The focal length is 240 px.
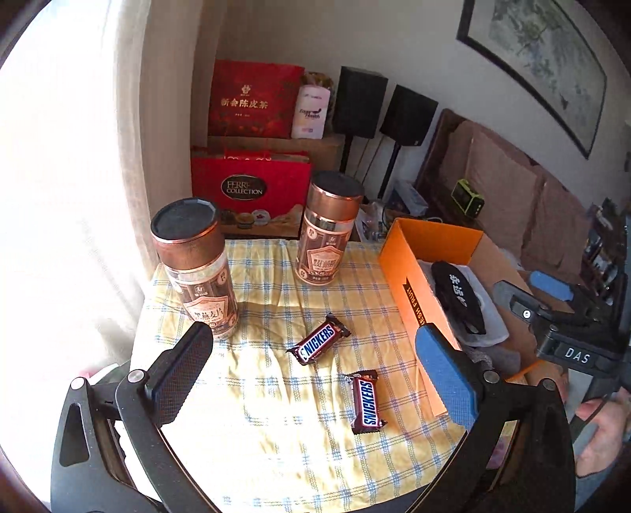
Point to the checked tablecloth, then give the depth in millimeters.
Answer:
(276, 454), 182 millimeters

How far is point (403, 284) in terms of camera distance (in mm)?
342

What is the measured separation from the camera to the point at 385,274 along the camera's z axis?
40.2 centimetres

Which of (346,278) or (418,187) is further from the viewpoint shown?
(418,187)

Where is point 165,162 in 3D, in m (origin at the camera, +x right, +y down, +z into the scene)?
(-0.256, -0.159, 0.343)

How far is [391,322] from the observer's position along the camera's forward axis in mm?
337

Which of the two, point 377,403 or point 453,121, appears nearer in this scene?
point 377,403

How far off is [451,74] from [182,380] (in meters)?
1.282

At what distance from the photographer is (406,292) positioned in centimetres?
33.4

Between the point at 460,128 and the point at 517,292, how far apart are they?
1.050m

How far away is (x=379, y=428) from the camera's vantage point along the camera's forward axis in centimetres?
20.6

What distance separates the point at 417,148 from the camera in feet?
3.320

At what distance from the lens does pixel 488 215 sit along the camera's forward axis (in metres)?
0.829

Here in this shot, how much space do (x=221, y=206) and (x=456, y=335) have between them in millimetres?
595

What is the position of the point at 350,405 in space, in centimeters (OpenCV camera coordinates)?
(4.2, 17.1, 23.8)

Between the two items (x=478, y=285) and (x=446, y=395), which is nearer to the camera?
(x=446, y=395)

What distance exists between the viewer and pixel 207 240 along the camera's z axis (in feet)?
0.592

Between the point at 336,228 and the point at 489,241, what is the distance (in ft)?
1.206
